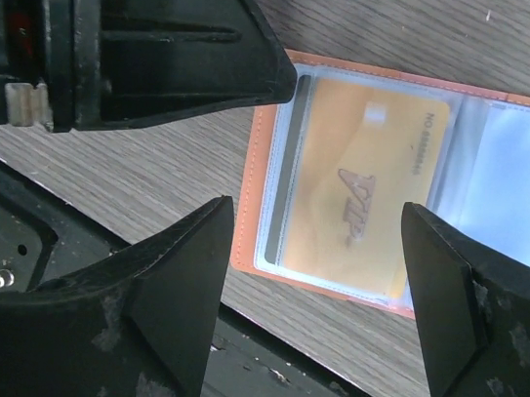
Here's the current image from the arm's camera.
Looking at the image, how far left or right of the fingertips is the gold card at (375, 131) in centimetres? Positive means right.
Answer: 2.5
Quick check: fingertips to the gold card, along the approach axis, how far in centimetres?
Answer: 3.9
